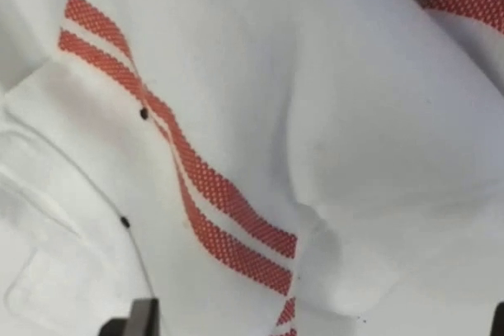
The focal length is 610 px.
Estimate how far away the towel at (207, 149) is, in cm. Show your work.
Actual span ~ 18.4 cm
Edges: (66, 3), (363, 309)
Span in the image = sqrt((363 - 66)**2 + (309 - 3)**2) = 426 px
Depth = focal length * actual span / span in the image = 610 * 18.4 / 426 = 26.3 cm
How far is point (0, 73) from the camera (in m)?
0.23
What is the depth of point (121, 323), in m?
0.15
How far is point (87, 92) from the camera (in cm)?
24.1
